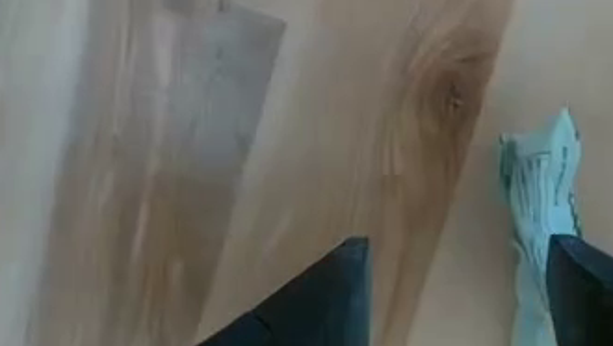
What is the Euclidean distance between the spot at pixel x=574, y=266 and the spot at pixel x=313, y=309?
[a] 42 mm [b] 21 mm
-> a
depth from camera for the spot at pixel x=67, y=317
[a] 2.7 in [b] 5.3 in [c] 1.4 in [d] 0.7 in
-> b
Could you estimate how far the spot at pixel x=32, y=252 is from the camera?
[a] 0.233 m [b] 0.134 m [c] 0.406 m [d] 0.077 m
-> b
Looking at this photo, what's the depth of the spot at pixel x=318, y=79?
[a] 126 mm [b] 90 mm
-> a
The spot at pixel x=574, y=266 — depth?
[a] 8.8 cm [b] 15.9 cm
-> a
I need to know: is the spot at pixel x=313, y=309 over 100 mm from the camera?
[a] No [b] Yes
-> a
